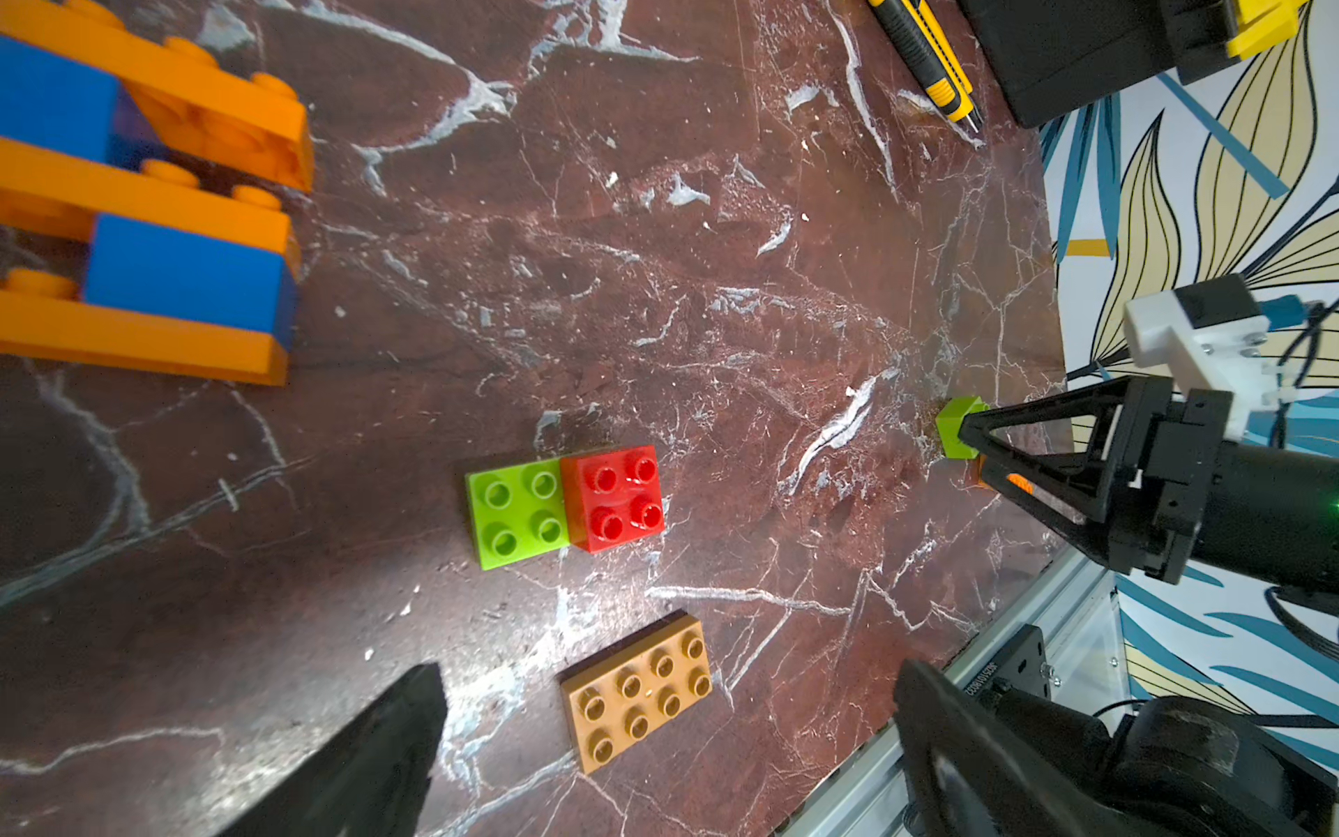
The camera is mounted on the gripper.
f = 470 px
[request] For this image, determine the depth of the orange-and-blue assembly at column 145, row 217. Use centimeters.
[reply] 10.5
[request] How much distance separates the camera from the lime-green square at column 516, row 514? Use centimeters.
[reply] 16.7
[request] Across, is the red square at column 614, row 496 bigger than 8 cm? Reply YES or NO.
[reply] NO
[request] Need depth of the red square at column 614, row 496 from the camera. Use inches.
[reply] 6.6
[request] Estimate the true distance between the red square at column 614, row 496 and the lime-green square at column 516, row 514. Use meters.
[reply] 0.035
